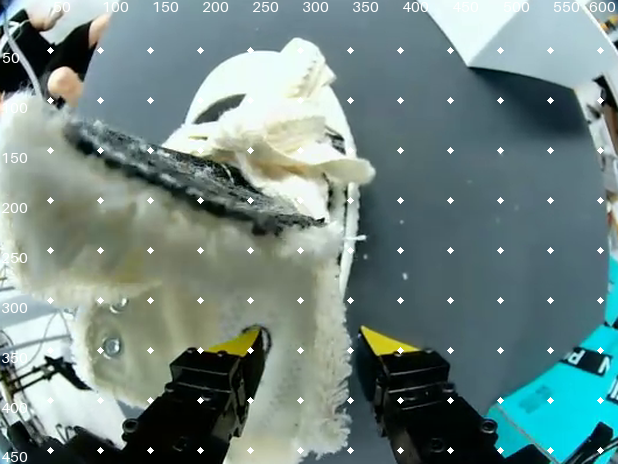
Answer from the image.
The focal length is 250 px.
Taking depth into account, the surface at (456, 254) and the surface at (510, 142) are 12.0 cm apart.
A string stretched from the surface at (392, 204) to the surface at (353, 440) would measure 18.4 cm.
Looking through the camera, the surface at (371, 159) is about 15.1 cm away.
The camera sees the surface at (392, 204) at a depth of 15.0 cm.
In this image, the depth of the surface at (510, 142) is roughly 15.2 cm.
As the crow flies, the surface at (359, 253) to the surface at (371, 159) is 6.1 cm.
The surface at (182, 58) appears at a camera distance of 15.5 cm.
